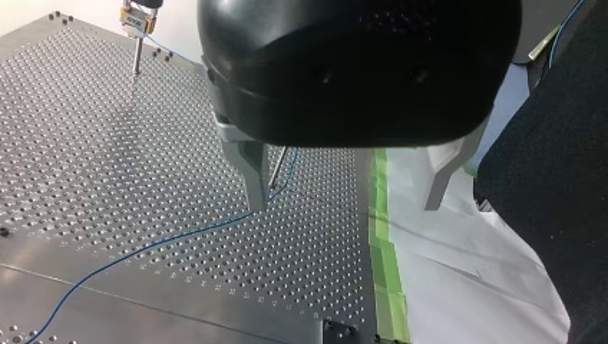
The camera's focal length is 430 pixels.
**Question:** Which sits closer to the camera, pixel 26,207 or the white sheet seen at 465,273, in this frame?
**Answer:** pixel 26,207

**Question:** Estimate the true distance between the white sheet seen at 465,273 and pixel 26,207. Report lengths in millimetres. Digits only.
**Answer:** 718

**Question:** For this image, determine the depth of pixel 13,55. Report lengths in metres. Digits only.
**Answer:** 0.831

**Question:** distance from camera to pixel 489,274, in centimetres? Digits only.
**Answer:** 84.4

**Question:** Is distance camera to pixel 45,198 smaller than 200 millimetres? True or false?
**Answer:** False

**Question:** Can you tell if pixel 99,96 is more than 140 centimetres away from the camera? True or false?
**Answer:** False

